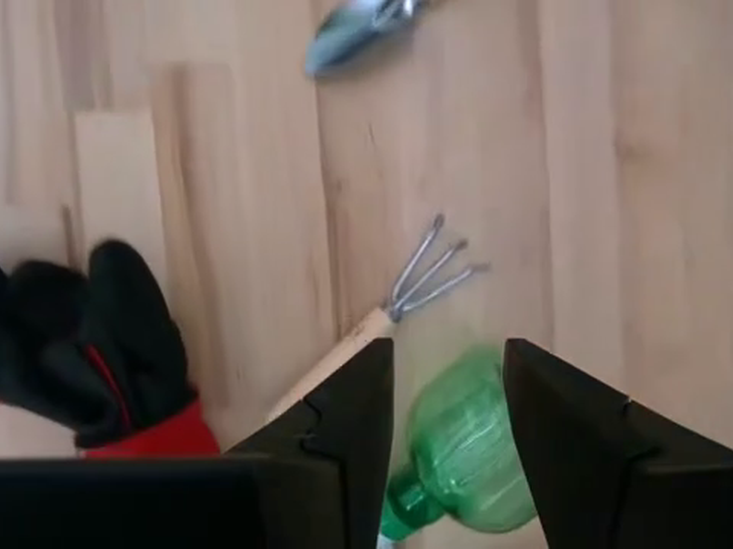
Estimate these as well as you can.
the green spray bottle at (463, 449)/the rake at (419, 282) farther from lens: rake
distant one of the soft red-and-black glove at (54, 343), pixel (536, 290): pixel (536, 290)
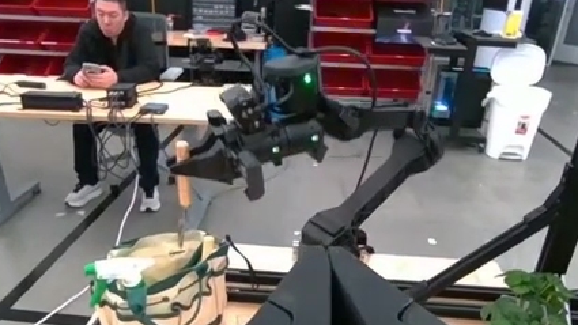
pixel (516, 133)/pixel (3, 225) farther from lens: pixel (516, 133)
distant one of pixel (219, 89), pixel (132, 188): pixel (132, 188)
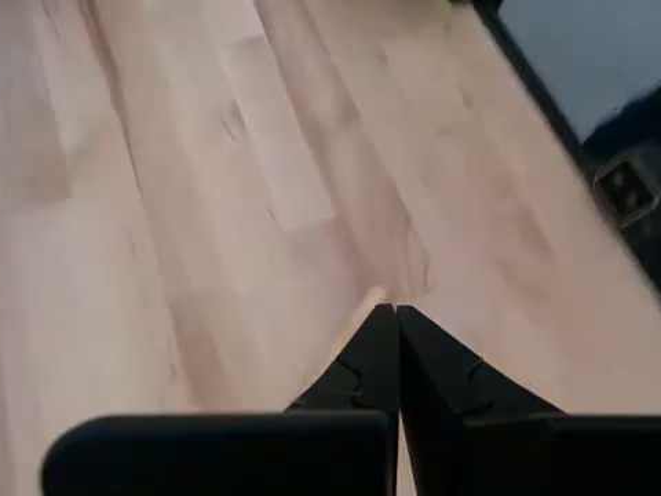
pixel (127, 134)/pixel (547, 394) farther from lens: pixel (127, 134)
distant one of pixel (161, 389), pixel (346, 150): pixel (346, 150)
